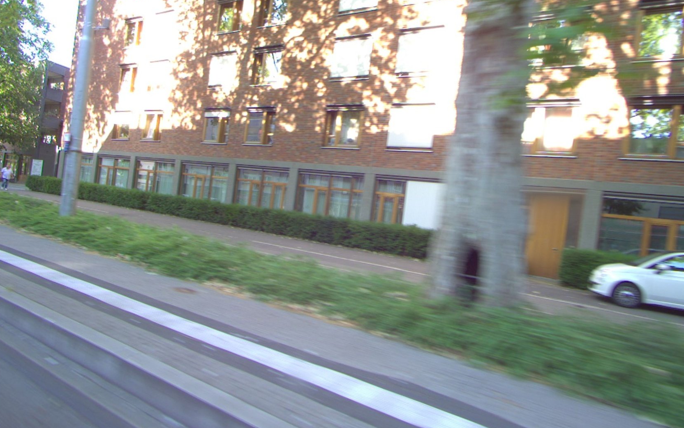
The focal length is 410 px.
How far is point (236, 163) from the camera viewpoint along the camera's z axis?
850 inches

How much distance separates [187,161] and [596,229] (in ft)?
66.8

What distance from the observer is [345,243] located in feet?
52.0

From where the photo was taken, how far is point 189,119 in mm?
23589

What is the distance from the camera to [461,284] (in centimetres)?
438

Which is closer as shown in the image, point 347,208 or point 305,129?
point 347,208

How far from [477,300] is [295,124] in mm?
16316

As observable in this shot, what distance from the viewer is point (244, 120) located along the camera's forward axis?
845 inches

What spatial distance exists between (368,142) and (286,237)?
17.6 ft

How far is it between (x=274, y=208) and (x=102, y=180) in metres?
17.0

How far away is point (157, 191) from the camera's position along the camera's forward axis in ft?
83.2

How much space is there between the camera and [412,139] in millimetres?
16775

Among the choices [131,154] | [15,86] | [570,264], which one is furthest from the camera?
[15,86]

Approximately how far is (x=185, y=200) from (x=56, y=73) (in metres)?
37.6

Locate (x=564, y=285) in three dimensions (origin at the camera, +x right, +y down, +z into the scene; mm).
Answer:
(6769, 2098, 12517)

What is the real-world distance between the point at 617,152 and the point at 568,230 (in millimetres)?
2808

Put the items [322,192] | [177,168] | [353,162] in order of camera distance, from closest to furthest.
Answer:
1. [353,162]
2. [322,192]
3. [177,168]

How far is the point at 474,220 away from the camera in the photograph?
430 cm

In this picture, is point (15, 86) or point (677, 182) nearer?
point (677, 182)

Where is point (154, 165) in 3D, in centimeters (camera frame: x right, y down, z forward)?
(-1178, -291, 2521)

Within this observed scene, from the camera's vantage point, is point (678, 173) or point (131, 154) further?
point (131, 154)

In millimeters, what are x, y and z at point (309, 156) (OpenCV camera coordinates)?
(-1563, -2616, 19261)

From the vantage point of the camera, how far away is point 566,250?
45.8 feet
